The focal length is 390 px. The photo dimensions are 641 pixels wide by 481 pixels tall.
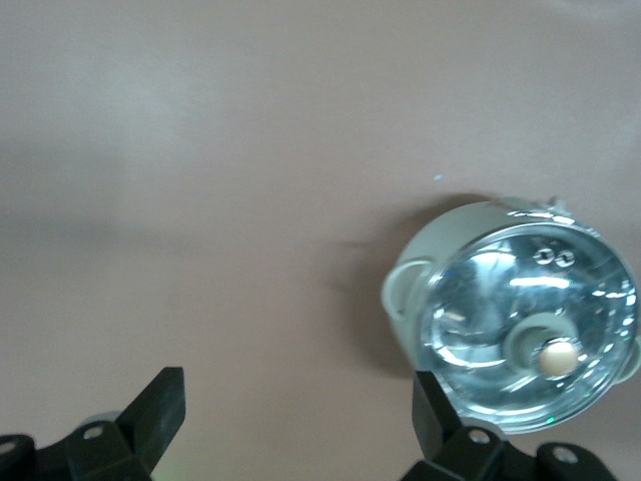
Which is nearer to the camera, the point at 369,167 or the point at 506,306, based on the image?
the point at 506,306

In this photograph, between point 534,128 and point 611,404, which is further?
point 611,404

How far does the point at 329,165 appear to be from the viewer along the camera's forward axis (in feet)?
1.61

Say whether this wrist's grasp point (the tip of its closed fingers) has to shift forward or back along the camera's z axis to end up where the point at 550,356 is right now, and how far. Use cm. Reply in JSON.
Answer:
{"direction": "forward", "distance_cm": 18.2}

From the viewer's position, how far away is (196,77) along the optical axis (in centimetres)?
46.2

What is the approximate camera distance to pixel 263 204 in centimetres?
50.0

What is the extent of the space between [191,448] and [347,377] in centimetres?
25.9

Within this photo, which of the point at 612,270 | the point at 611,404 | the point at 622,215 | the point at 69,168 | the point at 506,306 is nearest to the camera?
the point at 612,270

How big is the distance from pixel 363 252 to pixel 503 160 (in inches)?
8.47

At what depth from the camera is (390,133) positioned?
485 millimetres

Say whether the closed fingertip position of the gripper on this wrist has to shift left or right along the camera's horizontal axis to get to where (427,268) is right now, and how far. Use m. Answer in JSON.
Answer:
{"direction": "right", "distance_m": 0.117}

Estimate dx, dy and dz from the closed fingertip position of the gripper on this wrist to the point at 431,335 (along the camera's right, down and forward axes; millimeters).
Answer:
(127, 35, 255)

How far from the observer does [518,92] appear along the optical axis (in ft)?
1.57

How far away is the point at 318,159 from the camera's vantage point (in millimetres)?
489

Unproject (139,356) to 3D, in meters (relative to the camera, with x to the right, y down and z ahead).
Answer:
(-0.259, 0.157, 0.542)

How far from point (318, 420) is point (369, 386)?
9.2cm

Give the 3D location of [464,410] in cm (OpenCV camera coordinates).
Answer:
(15.5, 18.2, 42.5)

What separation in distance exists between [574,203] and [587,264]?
0.502 feet

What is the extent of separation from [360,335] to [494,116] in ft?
1.10

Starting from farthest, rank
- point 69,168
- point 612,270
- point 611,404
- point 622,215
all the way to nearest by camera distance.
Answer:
1. point 611,404
2. point 622,215
3. point 69,168
4. point 612,270

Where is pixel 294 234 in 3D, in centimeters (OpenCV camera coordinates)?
(-3.8, -1.3, 51.0)

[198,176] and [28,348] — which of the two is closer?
[198,176]

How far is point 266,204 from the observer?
500 mm

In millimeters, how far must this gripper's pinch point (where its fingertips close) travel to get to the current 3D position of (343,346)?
396

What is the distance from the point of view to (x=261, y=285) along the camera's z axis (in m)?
0.53

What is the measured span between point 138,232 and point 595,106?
605 millimetres

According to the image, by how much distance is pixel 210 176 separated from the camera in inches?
19.27
